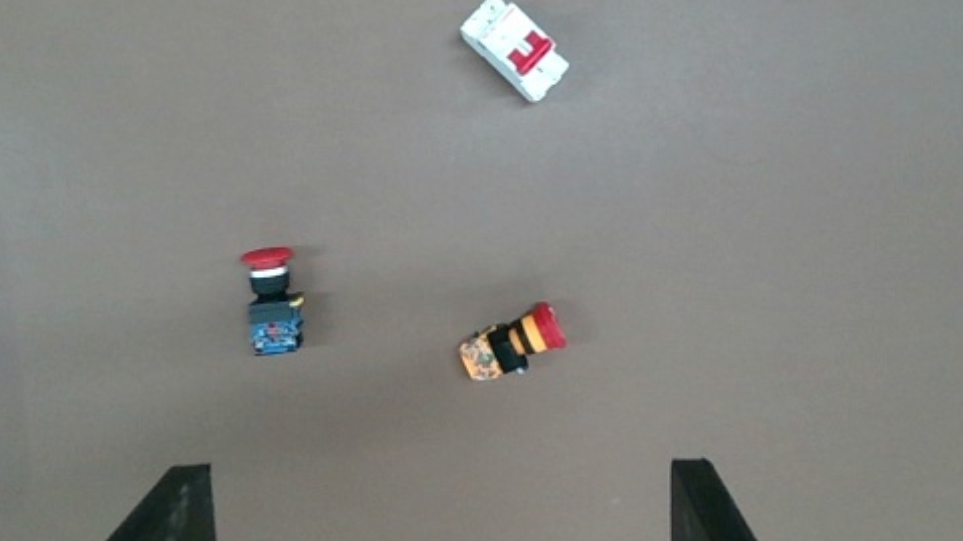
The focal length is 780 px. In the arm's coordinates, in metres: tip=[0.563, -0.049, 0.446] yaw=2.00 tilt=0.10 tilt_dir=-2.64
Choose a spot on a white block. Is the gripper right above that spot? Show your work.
White block: at (499, 29)
Spot straight below the gripper: (478, 257)
Error right in the image: about 0.018 m
Error up in the image: about 0.167 m
Image right, in the arm's axes = (cos(yaw), sin(yaw)) = (cos(2.00), sin(2.00)) = (-0.416, 0.909)
Image up, in the arm's axes = (-sin(yaw), cos(yaw)) = (-0.909, -0.416)
Move = error right * image right + error up * image up = 0.018 * (-0.416, 0.909) + 0.167 * (-0.909, -0.416) = (-0.159, -0.053) m
Target = tip + move = (0.563, -0.049) + (-0.159, -0.053) = (0.404, -0.102) m
Distance to move = sqrt((-0.159)^2 + (-0.053)^2) = 0.168 m
Lined up (within 0.02 m)? 0.168 >= 0.02, so no
